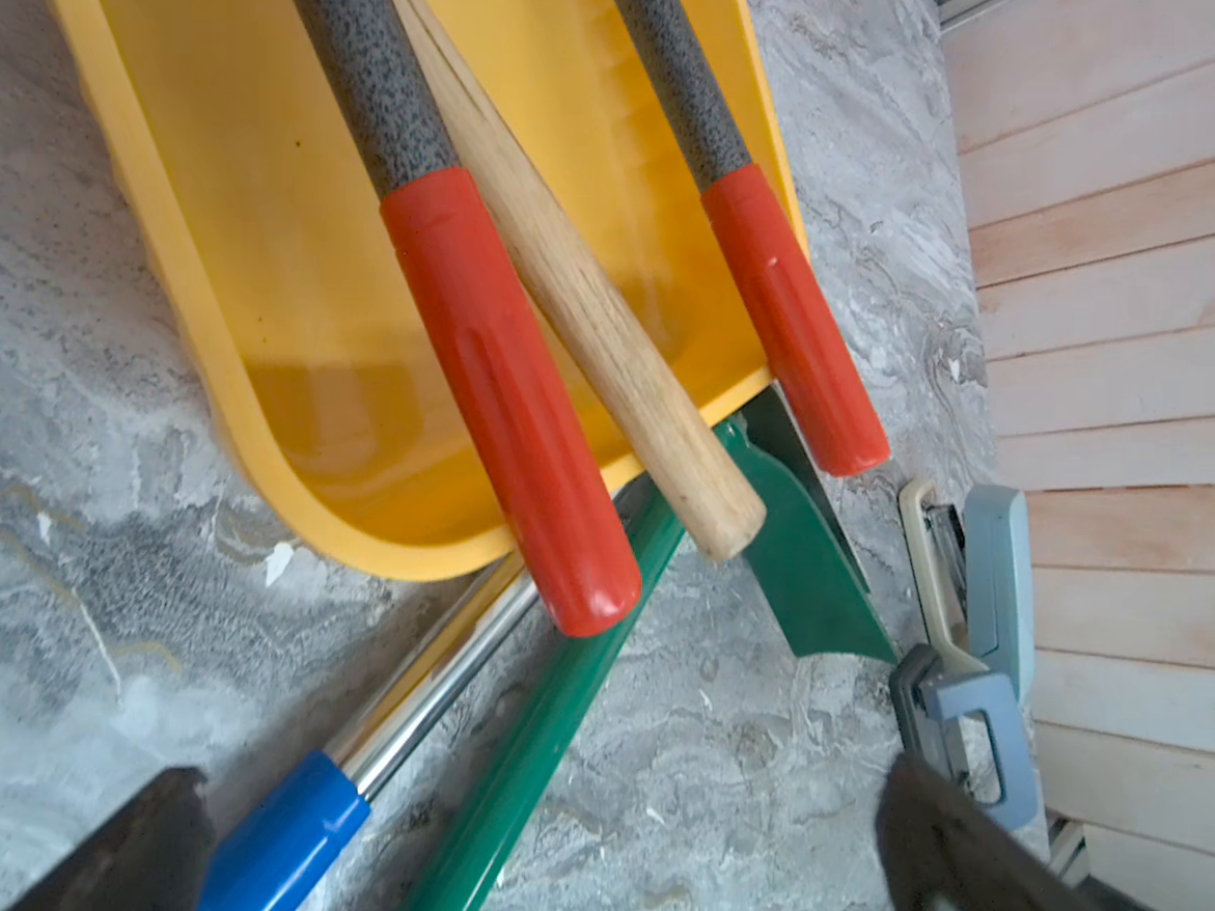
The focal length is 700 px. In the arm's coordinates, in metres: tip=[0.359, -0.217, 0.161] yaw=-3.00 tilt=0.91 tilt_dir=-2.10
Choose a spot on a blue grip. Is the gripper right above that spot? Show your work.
Blue grip: at (270, 863)
Going straight down, the gripper lands at: (231, 657)
Offset right in the image ≈ 0.008 m
Offset up in the image ≈ -0.048 m
Image right, in the arm's axes = (cos(yaw), sin(yaw)) = (cos(-3.00), sin(-3.00)) = (-0.990, -0.141)
Image up, in the arm's axes = (-sin(yaw), cos(yaw)) = (0.141, -0.990)
Move = offset right × image right + offset up × image up = 0.008 × (-0.990, -0.141) + (-0.048) × (0.141, -0.990) = (-0.015, 0.046) m
Goal = tip + move = (0.359, -0.217) + (-0.015, 0.046) = (0.344, -0.171) m
Length of the move = √((-0.015)² + 0.046²) = 0.048 m
Lined up (within 0.02 m)? 0.048 ≥ 0.02, so no
